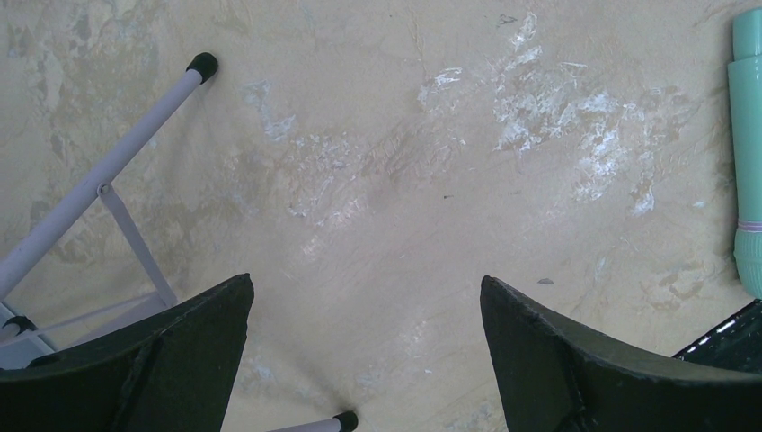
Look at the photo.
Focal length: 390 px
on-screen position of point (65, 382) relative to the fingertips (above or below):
below
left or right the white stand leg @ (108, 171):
left
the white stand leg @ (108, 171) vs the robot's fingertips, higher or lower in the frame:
higher
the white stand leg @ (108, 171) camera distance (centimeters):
26
